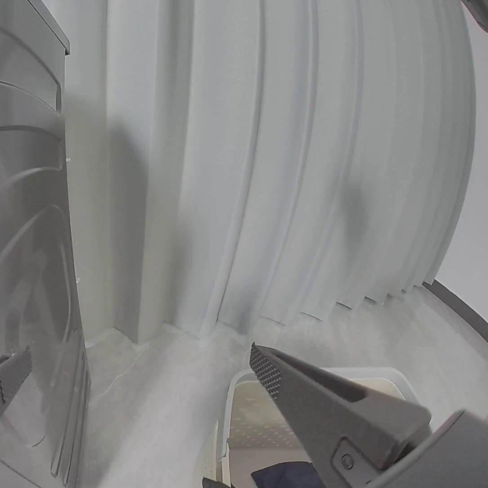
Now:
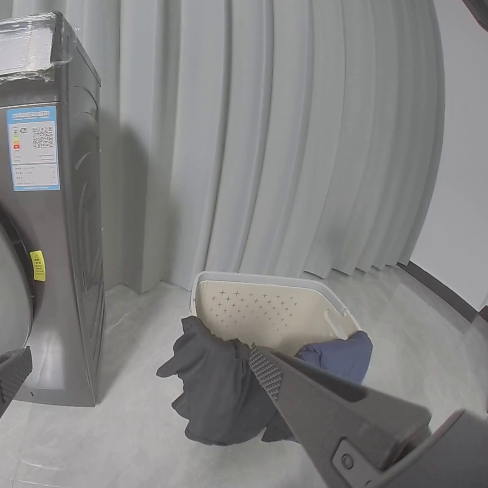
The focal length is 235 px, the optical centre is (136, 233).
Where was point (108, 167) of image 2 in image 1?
[89, 179]
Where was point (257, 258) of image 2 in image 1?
[285, 293]
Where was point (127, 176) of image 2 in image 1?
[117, 192]
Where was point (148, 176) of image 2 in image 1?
[148, 193]
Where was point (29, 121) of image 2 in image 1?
out of view
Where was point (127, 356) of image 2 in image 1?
[119, 443]
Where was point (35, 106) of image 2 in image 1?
out of view
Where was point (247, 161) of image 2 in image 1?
[287, 171]
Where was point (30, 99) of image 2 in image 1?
out of view
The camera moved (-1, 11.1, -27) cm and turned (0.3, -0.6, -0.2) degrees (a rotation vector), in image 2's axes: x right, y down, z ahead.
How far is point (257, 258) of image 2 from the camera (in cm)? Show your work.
In image 1: (285, 293)
Lens distortion: too large to triangulate
Depth ~ 103.5 cm
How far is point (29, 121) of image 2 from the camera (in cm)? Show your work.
In image 1: out of view, so can't triangulate
Depth ~ 26.2 cm
